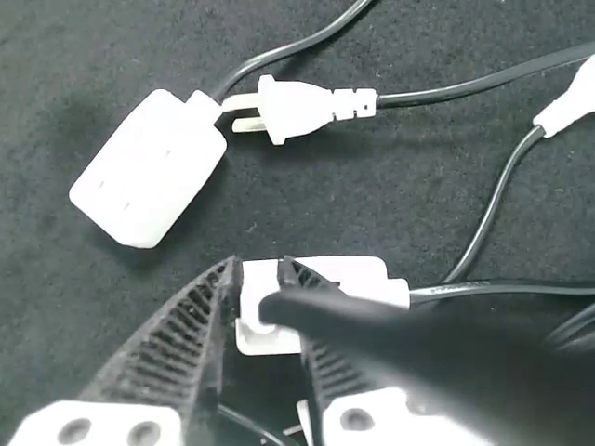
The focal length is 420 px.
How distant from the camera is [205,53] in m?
0.160

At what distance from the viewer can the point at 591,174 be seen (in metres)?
0.150

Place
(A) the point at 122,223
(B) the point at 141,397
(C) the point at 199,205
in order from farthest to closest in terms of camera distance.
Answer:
(C) the point at 199,205
(A) the point at 122,223
(B) the point at 141,397

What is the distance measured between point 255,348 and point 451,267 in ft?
0.241

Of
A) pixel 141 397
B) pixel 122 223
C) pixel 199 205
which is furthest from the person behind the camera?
pixel 199 205

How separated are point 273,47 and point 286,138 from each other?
36 mm

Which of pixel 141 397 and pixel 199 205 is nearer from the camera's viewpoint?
pixel 141 397

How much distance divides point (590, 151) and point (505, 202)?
1.42 inches

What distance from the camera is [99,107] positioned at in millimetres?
158

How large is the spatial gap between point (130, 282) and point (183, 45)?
0.090 metres

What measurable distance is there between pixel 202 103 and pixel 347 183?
57mm

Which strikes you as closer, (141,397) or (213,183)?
(141,397)

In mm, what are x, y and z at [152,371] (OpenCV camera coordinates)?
(-29, 32, 87)

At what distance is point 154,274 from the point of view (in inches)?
5.88

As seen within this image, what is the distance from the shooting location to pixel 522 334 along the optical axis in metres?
0.143

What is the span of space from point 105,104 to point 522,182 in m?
0.154

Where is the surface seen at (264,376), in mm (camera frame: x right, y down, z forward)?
(-9, 54, 144)

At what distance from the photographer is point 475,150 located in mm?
152

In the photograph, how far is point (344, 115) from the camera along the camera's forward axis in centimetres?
14.5

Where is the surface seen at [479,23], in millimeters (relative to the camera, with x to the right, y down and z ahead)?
(70, -72, 158)

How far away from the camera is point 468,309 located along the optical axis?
145mm

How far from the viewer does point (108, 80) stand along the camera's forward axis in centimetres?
16.0
